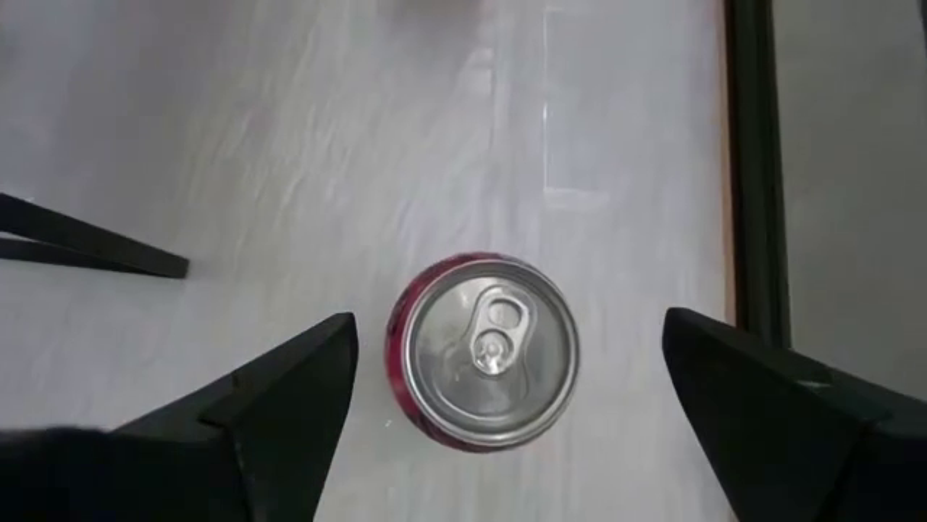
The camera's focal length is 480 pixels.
In this image, the depth of the can is roughly 6 inches.
